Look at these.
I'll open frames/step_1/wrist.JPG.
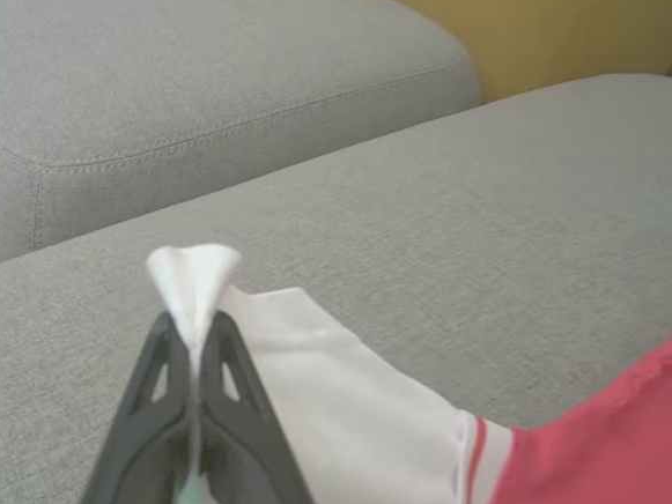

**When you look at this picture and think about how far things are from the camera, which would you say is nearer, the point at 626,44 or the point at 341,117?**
the point at 341,117

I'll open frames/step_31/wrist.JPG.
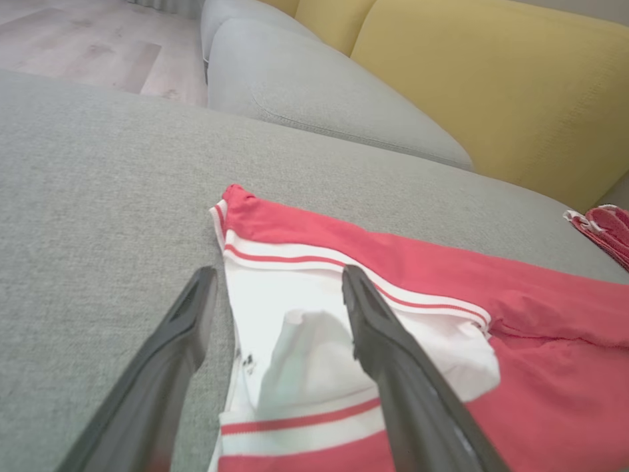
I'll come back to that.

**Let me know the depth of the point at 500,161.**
31.3 inches

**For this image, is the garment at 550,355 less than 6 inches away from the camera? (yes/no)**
no

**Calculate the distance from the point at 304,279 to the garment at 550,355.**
6.5 inches

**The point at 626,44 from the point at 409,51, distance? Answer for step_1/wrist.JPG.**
10.4 inches

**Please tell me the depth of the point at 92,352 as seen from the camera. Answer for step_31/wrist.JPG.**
4.7 inches

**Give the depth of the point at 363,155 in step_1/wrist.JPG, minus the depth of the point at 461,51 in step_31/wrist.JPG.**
-21.3 inches

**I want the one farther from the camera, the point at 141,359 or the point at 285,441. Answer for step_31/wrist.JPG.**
the point at 285,441

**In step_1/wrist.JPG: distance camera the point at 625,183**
16.0 inches

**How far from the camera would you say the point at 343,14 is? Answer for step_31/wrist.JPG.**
65.4 inches

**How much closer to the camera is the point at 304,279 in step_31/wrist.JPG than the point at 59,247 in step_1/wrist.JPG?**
4.7 inches

